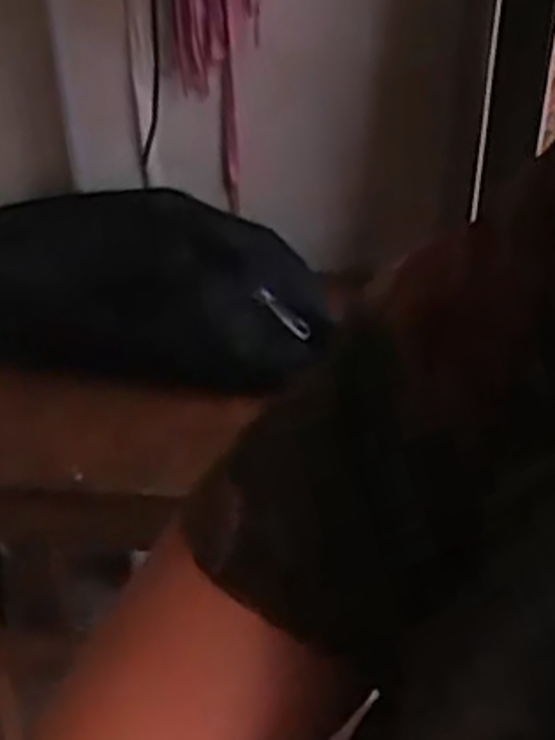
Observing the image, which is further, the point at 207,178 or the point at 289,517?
the point at 207,178

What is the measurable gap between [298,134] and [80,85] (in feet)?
0.468

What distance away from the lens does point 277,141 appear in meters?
0.691

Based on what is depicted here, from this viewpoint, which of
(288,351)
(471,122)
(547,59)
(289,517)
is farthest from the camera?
(471,122)

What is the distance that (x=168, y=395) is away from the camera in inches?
25.75

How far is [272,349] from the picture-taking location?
0.645m

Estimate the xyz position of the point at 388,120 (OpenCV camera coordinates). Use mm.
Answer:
(73, -164, 699)

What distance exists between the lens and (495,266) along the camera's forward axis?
0.900 ft

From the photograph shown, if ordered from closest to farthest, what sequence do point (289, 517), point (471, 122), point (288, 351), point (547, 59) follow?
point (289, 517)
point (547, 59)
point (288, 351)
point (471, 122)

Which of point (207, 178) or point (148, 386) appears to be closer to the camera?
point (148, 386)

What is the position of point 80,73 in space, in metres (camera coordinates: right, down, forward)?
(-0.125, -0.188, 0.689)

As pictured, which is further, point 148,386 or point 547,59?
point 148,386

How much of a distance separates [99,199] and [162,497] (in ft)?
0.697

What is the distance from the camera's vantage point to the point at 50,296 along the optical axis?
66.6 centimetres

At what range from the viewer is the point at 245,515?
33.4 centimetres

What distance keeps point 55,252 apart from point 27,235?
0.086 ft

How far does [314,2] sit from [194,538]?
0.386 metres

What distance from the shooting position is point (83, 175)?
73.0cm

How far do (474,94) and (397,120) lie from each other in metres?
0.053

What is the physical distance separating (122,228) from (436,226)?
0.221 meters

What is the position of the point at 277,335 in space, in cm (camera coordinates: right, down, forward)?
(0.0, -2.1, 64.2)

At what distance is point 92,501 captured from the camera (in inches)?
24.74

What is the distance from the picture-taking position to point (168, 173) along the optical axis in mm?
737
